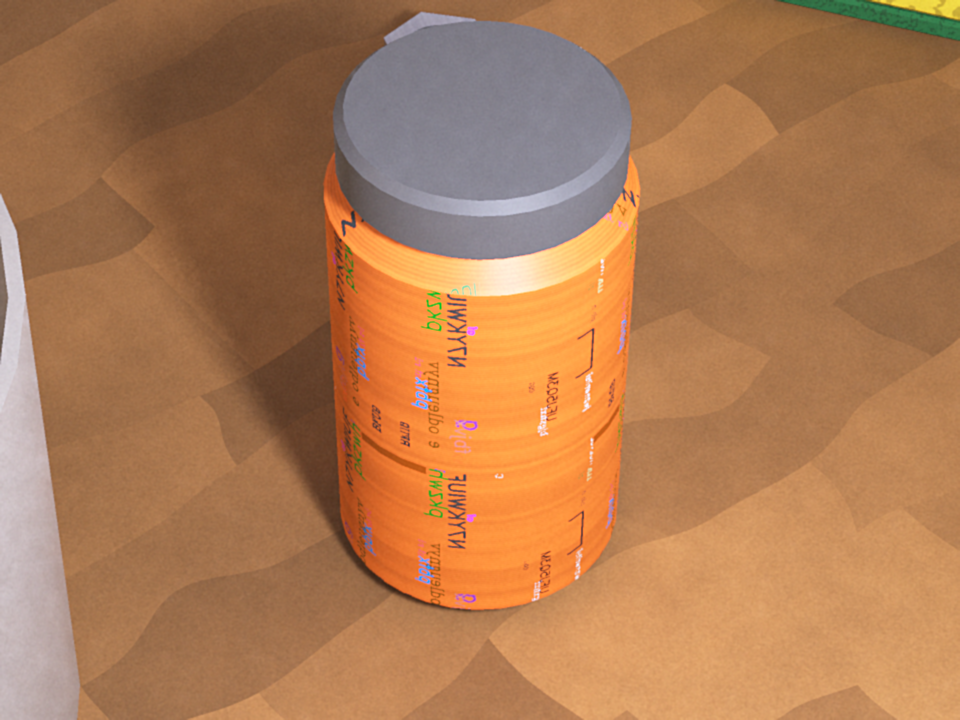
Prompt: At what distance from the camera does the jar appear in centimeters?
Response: 46.0

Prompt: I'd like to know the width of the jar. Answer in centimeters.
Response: 6.0

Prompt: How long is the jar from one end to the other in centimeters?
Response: 12.7

